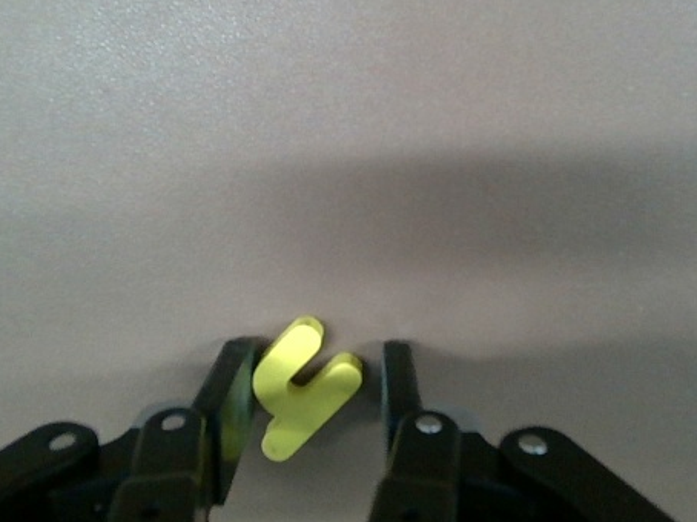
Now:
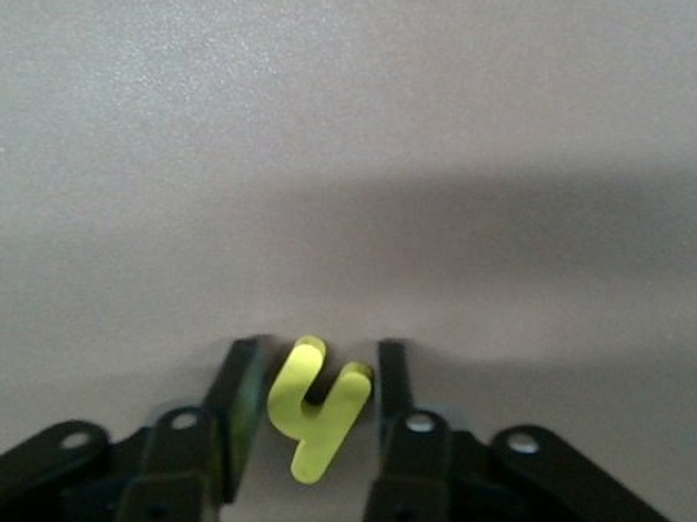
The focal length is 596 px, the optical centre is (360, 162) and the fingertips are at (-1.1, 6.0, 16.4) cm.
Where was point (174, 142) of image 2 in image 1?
[138, 109]
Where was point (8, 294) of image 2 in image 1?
out of view
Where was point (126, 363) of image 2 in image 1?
[105, 353]
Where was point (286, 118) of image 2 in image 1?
[255, 86]
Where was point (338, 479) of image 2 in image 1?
[327, 472]
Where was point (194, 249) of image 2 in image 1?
[161, 220]
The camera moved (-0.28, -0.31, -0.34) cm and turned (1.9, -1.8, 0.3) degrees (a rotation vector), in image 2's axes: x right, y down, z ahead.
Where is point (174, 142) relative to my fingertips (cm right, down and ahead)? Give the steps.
Match in image 1: (138, 109)
Lens distortion: small
Without the rotation = (138, 109) rotated by (-1.9, 1.8, -0.3) degrees = (159, 130)
Disparity in x = 159 - 174 = -15 px
Pixels from centre = 159 - 360 = -201 px
Depth = (focal length * move right - pixels from centre * move ahead) / disparity = (596 * (-0.28) - (-201) * (-0.34)) / (-15) = (-166.88 - 68.34) / (-15) = -235.22 / (-15) = 15.7 cm
Right of the camera = (x - centre x) * depth / focal length = (174 - 360) * 15.7 / 596 = -4.9 cm
Down from the camera = (y - centre y) * depth / focal length = (142 - 162) * 15.7 / 596 = -0.5 cm
Offset = (right, down, depth) - fingertips = (-4.9, -0.5, 15.7) - (-1.1, 6.0, 16.4) = (-3.8, -6.5, -0.7) cm
Is that point where the fingertips would close? no
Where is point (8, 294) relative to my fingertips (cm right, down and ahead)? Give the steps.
Match in image 1: out of view, so can't triangulate
Depth ≈ 16.6 cm
Right of the camera = (x - centre x) * depth / focal length = (8 - 360) * 16.6 / 596 = -9.8 cm
Down from the camera = (y - centre y) * depth / focal length = (294 - 162) * 16.6 / 596 = 3.7 cm
Offset = (right, down, depth) - fingertips = (-9.8, 3.7, 16.6) - (-1.1, 6.0, 16.4) = (-8.7, -2.3, 0.2) cm
Is that point where the fingertips would close? no
